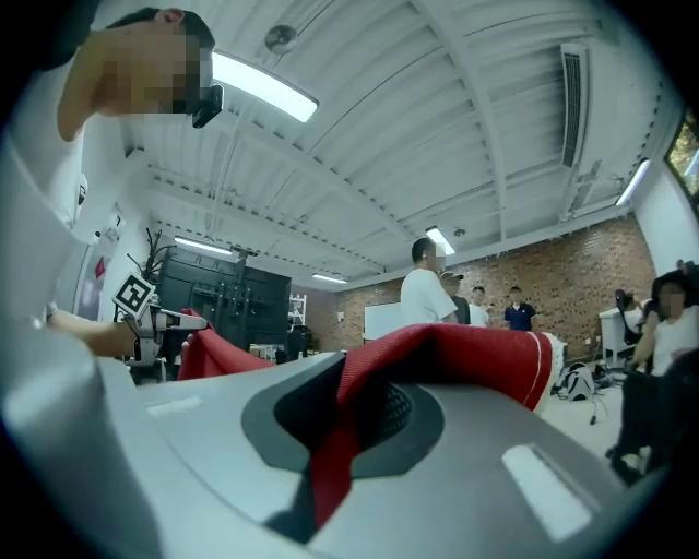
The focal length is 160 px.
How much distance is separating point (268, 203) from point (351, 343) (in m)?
4.347

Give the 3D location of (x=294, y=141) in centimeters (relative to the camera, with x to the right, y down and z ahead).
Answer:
(-58.7, -134.8, 139.5)

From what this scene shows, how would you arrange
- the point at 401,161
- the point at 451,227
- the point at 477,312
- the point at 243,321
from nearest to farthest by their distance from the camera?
1. the point at 243,321
2. the point at 401,161
3. the point at 477,312
4. the point at 451,227

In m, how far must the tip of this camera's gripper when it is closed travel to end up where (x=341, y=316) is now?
5.518

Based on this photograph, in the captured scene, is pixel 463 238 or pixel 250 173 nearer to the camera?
pixel 250 173

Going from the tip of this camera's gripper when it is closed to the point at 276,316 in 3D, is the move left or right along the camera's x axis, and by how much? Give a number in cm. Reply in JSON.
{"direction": "left", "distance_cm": 71.1}

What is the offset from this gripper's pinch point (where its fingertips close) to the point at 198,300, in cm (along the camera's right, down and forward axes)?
(-120.0, 18.0, 90.8)

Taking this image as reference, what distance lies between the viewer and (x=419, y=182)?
192.9 centimetres

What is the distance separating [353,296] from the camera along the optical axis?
17.742 feet

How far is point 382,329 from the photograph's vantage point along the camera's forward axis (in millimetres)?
3704

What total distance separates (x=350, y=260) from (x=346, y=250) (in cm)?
26.7

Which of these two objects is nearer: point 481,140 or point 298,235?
point 481,140

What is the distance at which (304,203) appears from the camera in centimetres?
233.3

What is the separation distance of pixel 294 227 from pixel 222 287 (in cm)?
208.4

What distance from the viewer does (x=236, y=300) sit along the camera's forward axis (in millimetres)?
1178

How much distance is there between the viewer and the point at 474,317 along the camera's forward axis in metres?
2.064

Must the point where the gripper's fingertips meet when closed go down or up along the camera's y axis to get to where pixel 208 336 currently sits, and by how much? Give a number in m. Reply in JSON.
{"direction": "down", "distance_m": 0.074}

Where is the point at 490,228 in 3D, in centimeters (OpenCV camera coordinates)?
(280.9, -85.7, 266.8)

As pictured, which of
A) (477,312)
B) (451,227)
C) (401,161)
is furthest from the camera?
(451,227)

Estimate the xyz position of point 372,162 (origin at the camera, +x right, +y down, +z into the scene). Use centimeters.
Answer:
(25.2, -125.6, 168.2)

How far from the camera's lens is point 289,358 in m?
2.767

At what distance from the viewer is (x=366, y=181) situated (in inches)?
77.30

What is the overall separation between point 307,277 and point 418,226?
3405 mm

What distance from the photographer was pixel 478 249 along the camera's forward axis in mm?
3076

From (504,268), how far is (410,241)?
6.804 feet

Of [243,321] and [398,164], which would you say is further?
[398,164]

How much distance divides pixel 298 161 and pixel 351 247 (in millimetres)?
2373
